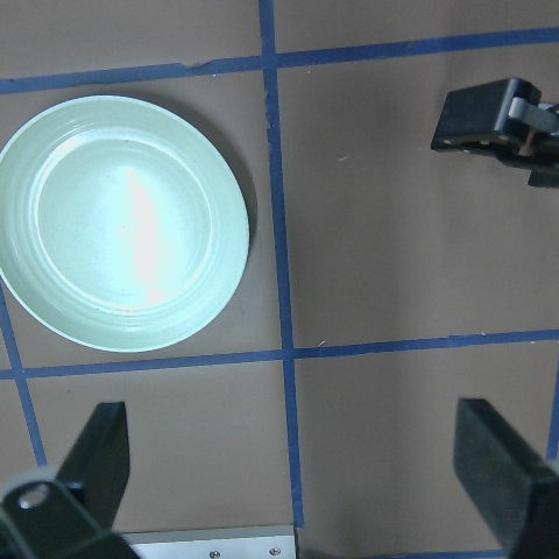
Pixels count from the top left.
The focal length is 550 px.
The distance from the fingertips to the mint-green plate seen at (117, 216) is thirty centimetres.
